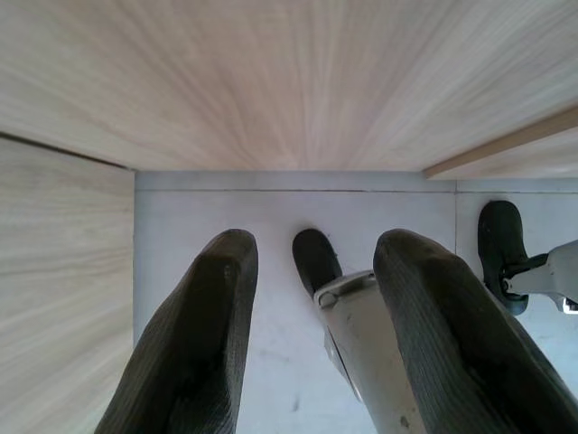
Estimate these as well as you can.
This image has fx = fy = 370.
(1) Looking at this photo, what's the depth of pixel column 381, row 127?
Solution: approx. 34.0 cm
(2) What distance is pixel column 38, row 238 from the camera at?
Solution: approx. 42.5 cm
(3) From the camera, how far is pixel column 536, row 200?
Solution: approx. 64.6 cm
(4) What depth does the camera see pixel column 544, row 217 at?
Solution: approx. 64.7 cm
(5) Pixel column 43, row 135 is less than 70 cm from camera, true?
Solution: yes
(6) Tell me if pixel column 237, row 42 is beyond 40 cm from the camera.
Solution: no
